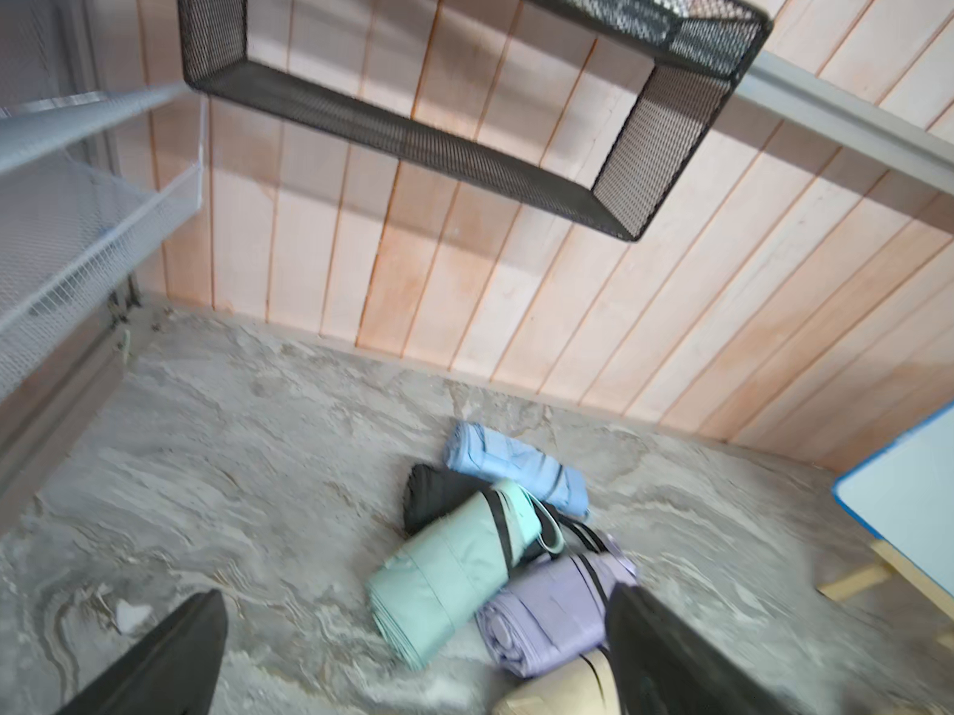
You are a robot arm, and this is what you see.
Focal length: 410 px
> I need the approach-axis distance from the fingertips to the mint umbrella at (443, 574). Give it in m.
Around 0.148m
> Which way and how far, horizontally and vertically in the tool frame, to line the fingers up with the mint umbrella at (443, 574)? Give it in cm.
2.0cm to the right and 17.7cm down
